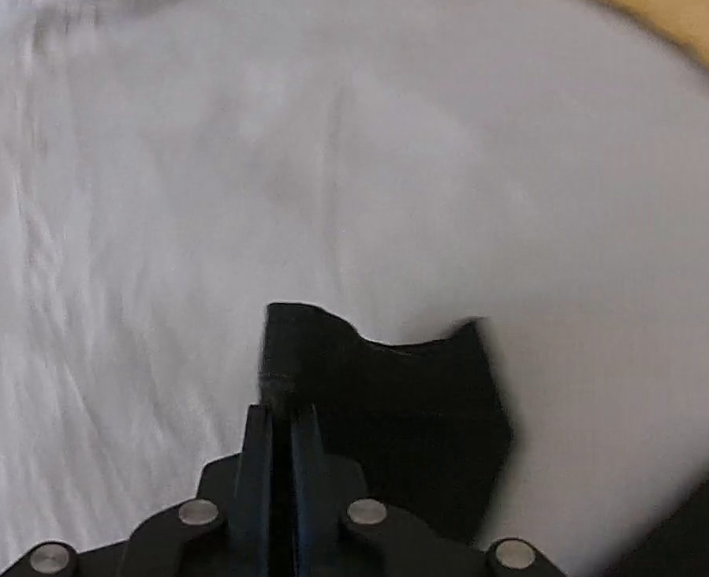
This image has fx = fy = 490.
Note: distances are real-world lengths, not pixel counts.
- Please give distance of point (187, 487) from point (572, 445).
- 18.1 centimetres
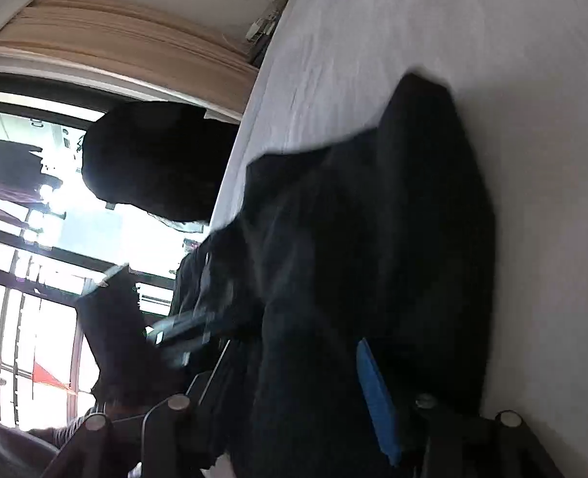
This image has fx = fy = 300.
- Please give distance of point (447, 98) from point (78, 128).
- 185.7 centimetres
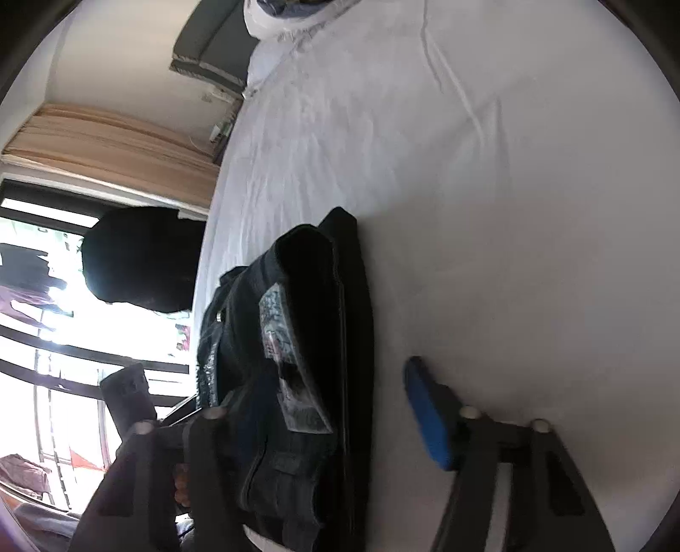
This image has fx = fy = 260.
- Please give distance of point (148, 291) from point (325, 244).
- 116.2 centimetres
